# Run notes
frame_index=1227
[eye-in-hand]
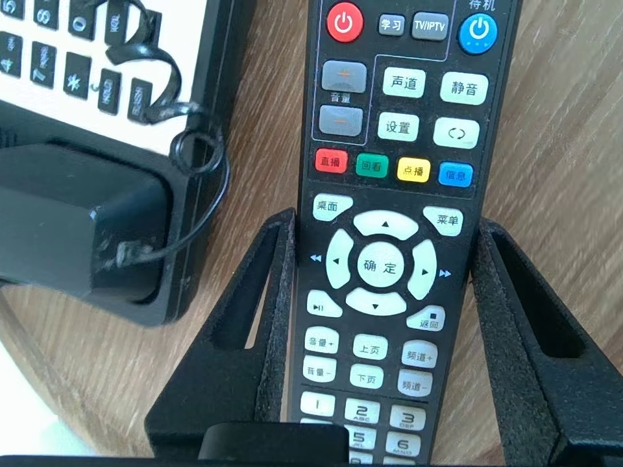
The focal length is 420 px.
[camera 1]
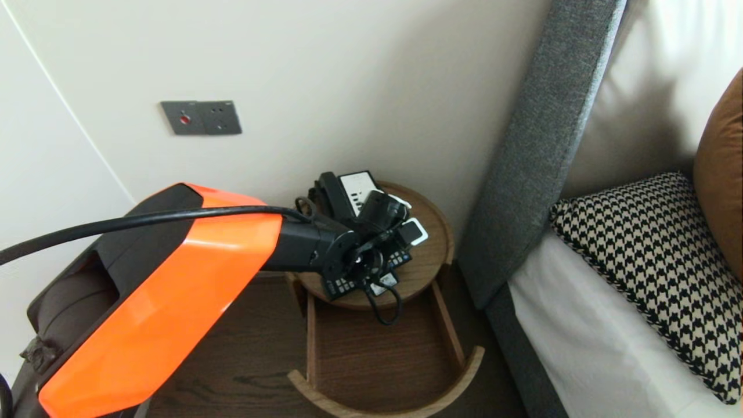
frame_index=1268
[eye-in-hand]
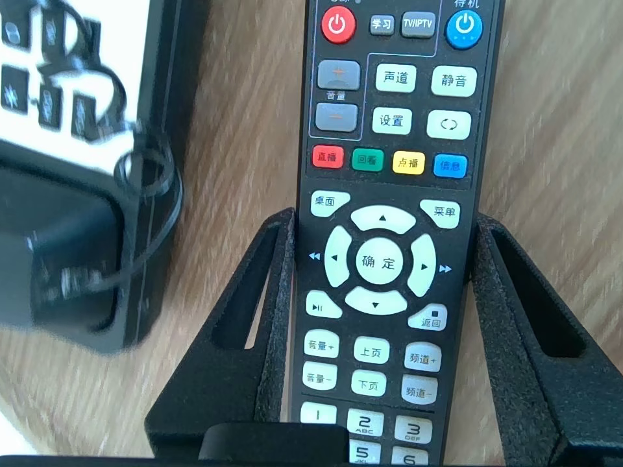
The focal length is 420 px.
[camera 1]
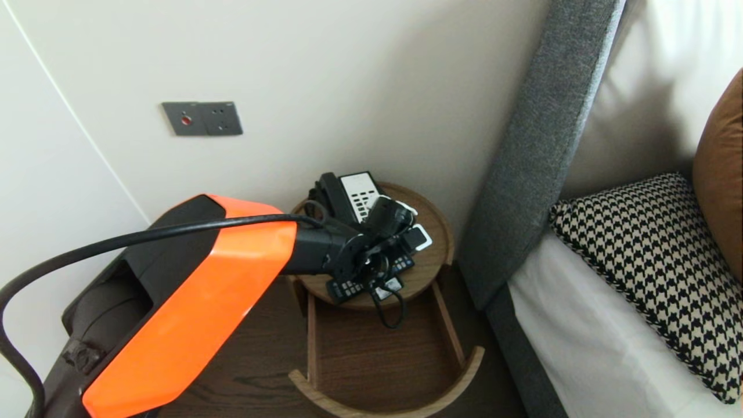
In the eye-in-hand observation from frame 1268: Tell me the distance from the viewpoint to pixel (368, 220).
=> Roughly 11.7 cm.
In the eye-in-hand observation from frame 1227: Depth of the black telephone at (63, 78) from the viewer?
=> About 16.5 cm.
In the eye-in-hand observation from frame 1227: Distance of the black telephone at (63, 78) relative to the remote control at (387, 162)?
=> Estimated: 12.9 cm.
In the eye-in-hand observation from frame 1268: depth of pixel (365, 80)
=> About 11.0 cm.
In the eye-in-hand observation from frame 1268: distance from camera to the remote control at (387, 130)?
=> Around 11.1 cm.
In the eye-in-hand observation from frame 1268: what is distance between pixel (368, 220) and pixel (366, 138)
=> I'd say 2.2 cm.
